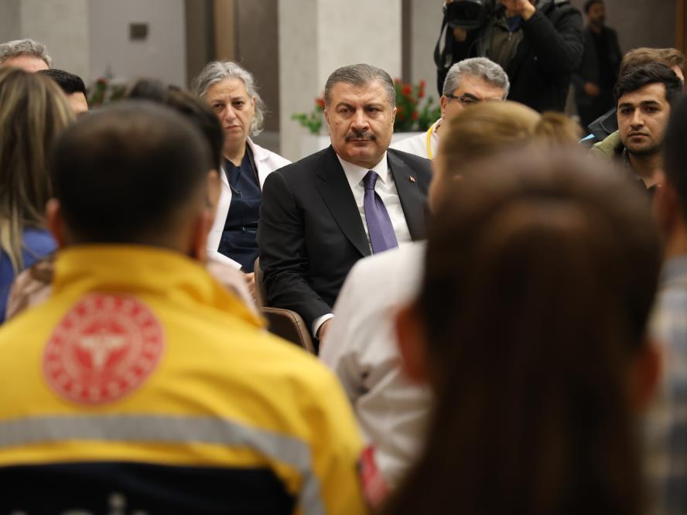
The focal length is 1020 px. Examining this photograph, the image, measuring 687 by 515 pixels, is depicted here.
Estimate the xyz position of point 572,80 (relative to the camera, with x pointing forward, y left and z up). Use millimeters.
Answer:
(8219, -1848, 1431)

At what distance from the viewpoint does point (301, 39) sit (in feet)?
25.2

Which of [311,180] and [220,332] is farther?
[311,180]

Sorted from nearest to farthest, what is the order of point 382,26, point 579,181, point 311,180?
1. point 579,181
2. point 311,180
3. point 382,26

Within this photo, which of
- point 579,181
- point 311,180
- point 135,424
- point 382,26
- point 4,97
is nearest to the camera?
point 579,181

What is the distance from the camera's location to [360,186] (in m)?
3.52

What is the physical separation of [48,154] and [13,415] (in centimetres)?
101

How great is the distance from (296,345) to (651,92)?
1.92 metres

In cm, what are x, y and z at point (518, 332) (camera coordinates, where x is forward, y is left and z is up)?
(77, -13, -6)

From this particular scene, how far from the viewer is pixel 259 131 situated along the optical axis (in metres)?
4.96

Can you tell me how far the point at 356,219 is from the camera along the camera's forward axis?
3350 mm

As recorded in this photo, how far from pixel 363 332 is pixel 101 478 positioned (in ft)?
1.85

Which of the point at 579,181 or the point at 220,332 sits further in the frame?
the point at 220,332

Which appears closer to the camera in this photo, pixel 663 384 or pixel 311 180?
pixel 663 384

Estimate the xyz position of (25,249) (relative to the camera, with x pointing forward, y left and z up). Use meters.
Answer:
(1.94, 0.61, 0.02)

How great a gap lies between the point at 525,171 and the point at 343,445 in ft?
1.59

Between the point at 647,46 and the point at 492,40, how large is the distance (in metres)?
5.64

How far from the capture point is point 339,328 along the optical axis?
1647mm

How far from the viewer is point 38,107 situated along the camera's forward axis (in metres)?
2.08

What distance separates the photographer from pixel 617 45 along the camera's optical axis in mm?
8529

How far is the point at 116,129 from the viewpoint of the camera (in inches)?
48.8

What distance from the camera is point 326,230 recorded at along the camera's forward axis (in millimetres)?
3316

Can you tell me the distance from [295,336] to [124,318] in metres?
1.77
